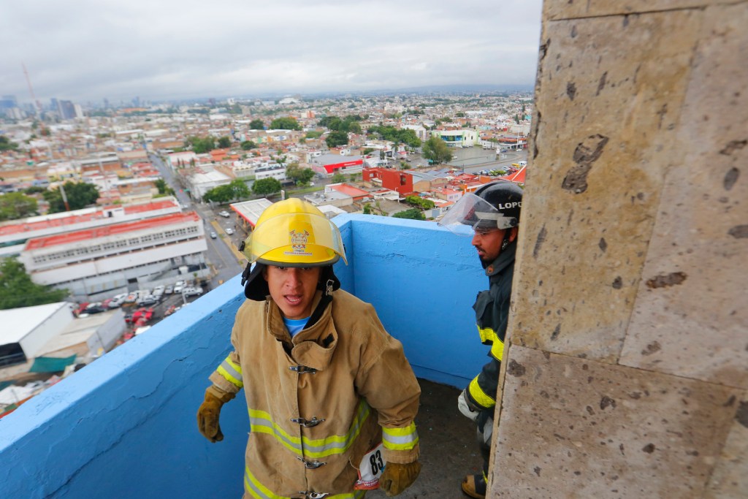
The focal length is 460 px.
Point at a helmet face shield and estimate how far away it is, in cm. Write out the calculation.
Pixel: (295, 241)
Endpoints: (247, 242), (342, 241)
Span in the image = √((342 − 247)² + (242 − 241)²) = 95 px
Physical span ≈ 29.2 cm
Distance from the camera = focal length × physical span ÷ span in the image = 460 × 29.2 ÷ 95 = 141.4 cm
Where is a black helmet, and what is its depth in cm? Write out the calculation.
Pixel: (488, 207)
Endpoints: (439, 222), (521, 197)
Span in the image = √((521 − 439)² + (222 − 197)²) = 86 px
Physical span ≈ 32.3 cm
Distance from the camera = focal length × physical span ÷ span in the image = 460 × 32.3 ÷ 86 = 172.8 cm
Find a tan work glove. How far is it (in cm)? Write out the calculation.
Pixel: (212, 413)
Endpoints: (208, 439), (216, 386)
Span in the image = √((216 − 208)² + (439 − 386)²) = 54 px
Physical span ≈ 18.5 cm
Distance from the camera = focal length × physical span ÷ span in the image = 460 × 18.5 ÷ 54 = 157.6 cm
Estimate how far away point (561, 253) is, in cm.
90.9
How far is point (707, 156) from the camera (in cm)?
78.4
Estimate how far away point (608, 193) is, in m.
0.849
